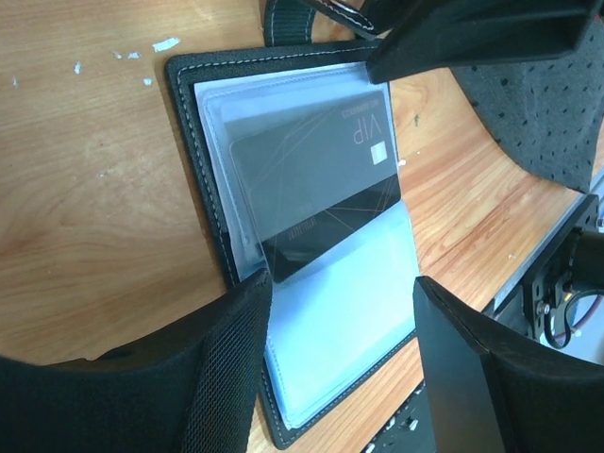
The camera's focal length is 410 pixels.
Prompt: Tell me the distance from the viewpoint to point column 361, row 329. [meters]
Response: 0.198m.

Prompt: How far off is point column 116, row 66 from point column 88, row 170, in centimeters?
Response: 3.1cm.

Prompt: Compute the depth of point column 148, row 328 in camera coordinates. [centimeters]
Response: 13.7cm.

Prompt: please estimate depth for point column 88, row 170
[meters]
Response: 0.121m.

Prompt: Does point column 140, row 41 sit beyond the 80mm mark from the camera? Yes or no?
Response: Yes.

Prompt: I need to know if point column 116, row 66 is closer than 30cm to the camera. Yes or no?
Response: Yes.

